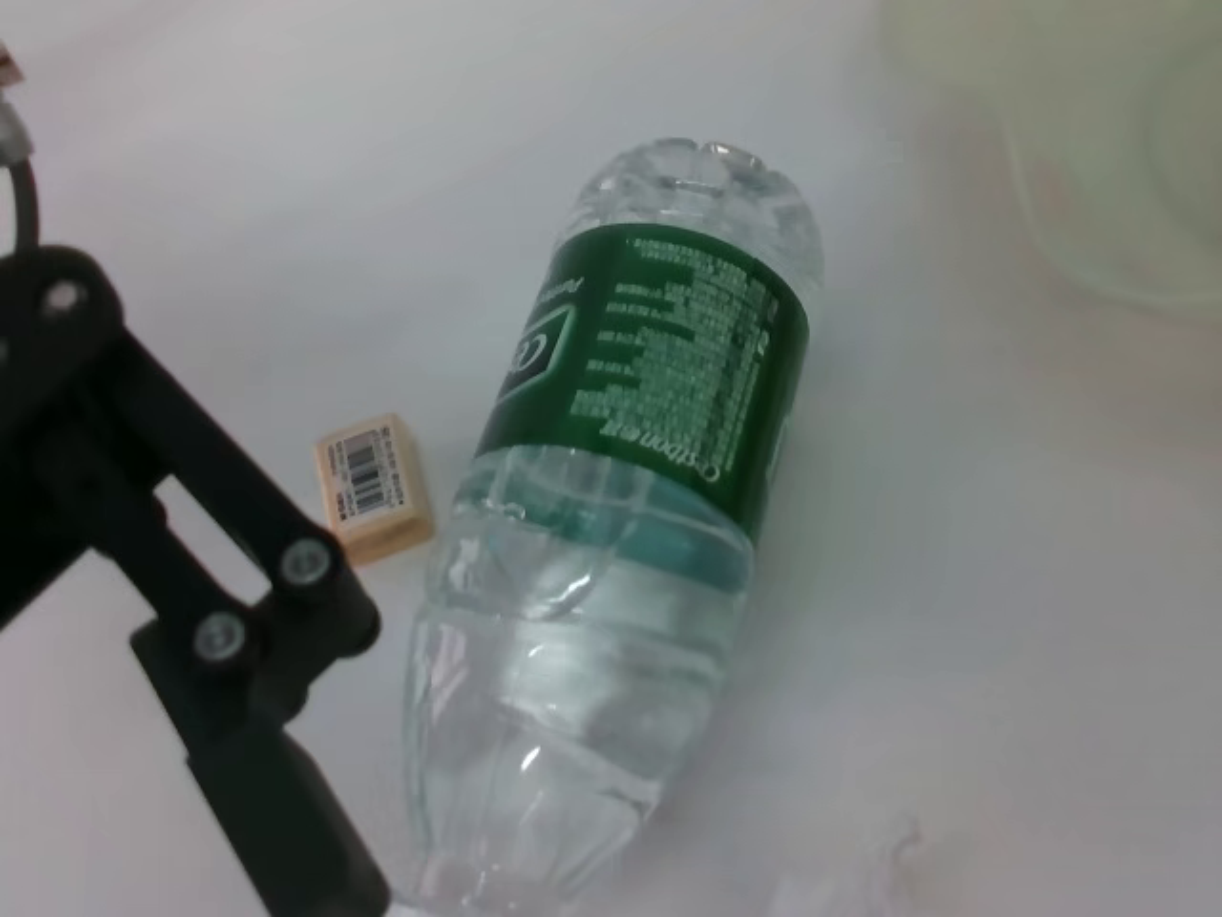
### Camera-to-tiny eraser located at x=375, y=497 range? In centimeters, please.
roughly 26.7 cm

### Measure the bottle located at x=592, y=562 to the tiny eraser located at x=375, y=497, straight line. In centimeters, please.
roughly 8.6 cm

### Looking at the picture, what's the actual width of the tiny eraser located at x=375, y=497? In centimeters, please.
roughly 2.3 cm

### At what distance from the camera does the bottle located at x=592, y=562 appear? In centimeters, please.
roughly 19.9 cm

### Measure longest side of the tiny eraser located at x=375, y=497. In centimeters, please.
roughly 3.3 cm

